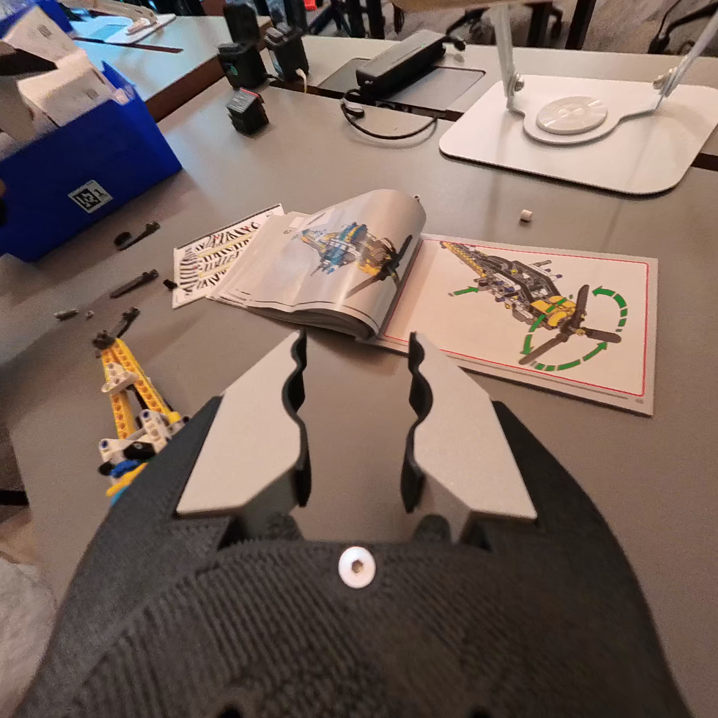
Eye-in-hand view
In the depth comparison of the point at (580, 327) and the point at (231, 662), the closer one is the point at (231, 662).
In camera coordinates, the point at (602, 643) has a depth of 0.04 m.
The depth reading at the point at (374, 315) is 0.22 m.
